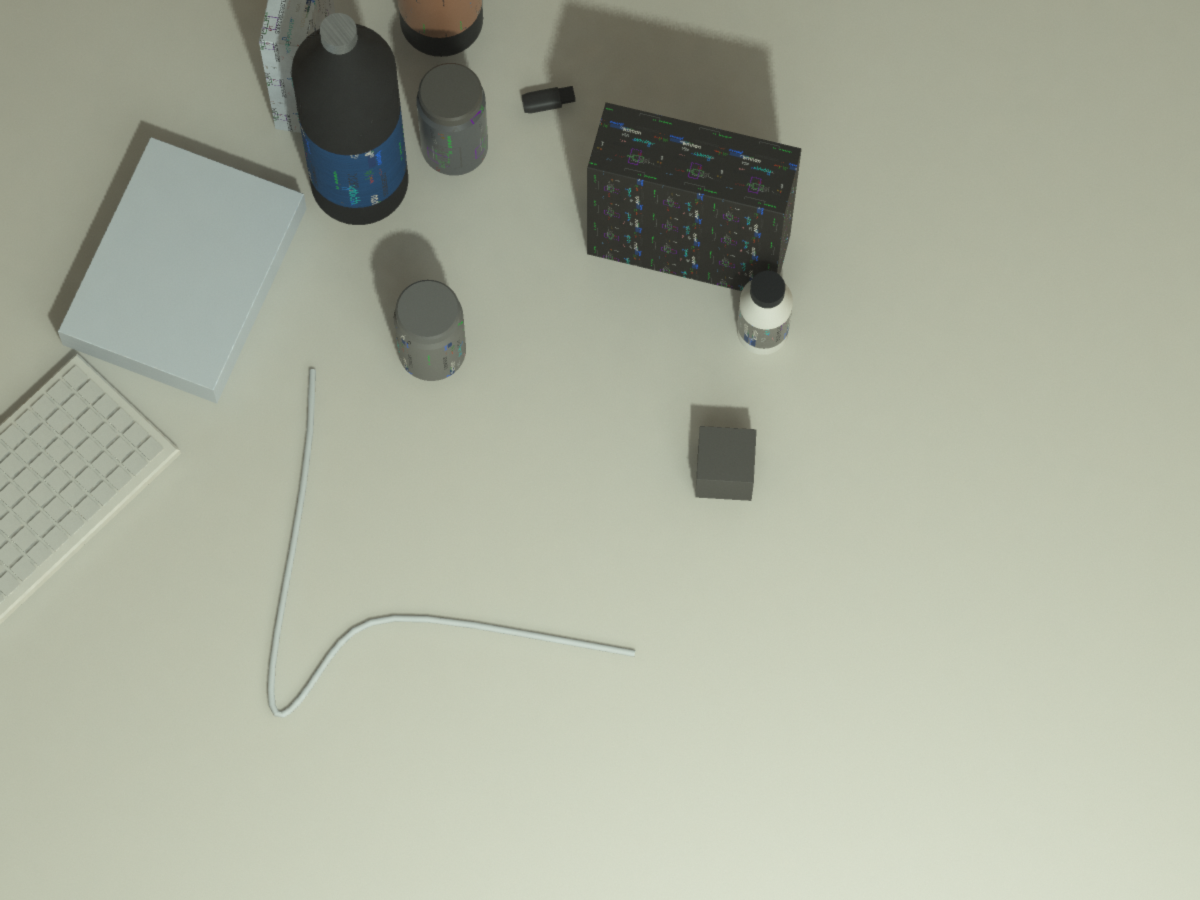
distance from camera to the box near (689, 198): 3.23 metres
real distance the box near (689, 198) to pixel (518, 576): 0.36 metres
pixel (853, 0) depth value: 3.49 metres
